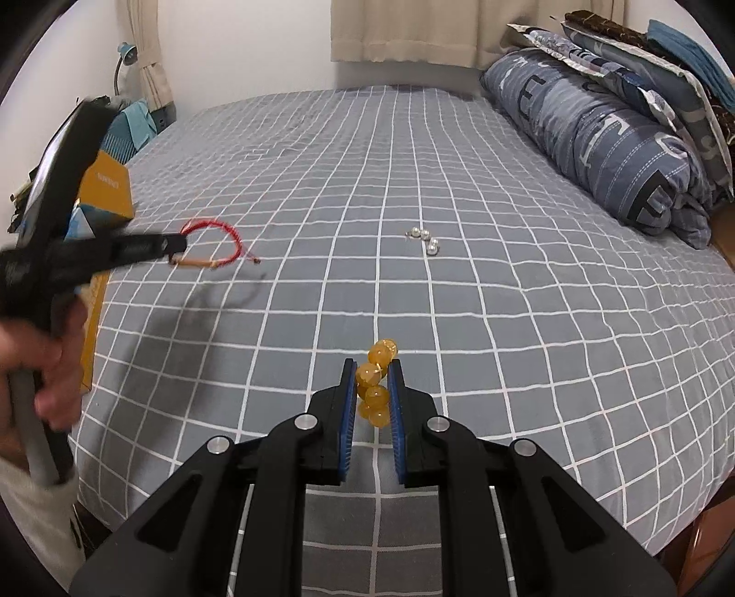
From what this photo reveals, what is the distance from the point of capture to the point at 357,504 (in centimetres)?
14.0

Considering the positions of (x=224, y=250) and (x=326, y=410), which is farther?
(x=224, y=250)

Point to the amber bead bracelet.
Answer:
(375, 381)

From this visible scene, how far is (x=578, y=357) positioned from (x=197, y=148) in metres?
1.03

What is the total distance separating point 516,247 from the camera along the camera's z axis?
30.6cm

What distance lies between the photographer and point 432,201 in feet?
1.25

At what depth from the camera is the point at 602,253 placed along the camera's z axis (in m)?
0.29

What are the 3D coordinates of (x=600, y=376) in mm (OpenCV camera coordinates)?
(206, 71, 191)

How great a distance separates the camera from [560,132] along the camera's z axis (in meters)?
0.46

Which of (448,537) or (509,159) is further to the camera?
(509,159)

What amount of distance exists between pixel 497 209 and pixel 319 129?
1.873ft

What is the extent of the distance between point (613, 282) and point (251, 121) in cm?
106.9

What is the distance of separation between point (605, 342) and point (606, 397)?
62 millimetres

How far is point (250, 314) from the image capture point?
242 mm

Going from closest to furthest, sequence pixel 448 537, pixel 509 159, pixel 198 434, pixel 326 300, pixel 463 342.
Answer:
pixel 448 537 < pixel 198 434 < pixel 463 342 < pixel 326 300 < pixel 509 159

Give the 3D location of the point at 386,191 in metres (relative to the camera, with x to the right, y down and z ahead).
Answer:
(0.016, -0.163, 0.407)

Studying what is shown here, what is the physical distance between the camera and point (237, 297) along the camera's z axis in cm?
25.5

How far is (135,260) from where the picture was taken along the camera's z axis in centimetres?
11.0
